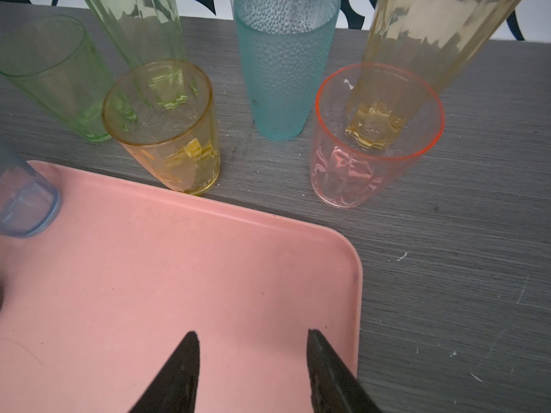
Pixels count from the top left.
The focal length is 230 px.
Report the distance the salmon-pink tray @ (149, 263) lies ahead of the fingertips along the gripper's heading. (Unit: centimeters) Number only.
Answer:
11.0
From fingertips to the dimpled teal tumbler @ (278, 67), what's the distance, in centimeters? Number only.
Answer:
17.6
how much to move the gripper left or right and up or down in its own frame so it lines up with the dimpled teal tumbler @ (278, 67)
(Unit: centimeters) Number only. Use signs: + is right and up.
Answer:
2.1, 9.8
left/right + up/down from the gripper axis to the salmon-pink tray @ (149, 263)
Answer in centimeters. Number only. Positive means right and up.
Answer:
-9.5, -5.1
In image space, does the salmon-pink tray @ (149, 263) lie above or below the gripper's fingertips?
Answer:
above
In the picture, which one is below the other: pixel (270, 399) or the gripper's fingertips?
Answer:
pixel (270, 399)
